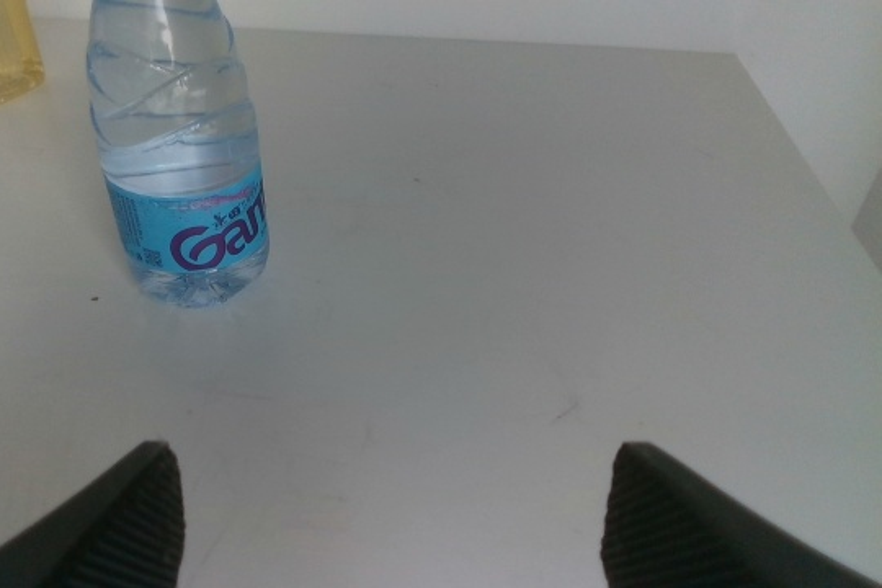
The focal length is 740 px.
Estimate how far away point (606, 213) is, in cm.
40.9
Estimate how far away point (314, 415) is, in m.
0.294
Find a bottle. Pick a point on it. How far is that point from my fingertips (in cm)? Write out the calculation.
Where the fingertips would meet: pixel (400, 490), depth ≈ 11.9 cm
Bottle: pixel (172, 108), depth ≈ 27.4 cm
Ahead = object depth - fingertip depth = 27.4 - 11.9 = 15.5 cm
Right of the fingertips ≈ -7.6 cm
Down from the fingertips ≈ -10.0 cm
Straight-line distance = sqrt(ahead^2 + right^2 + down^2) = sqrt(15.5^2 + (-7.6)^2 + (-10.0)^2) = 20.0 cm
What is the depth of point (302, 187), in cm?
42.5
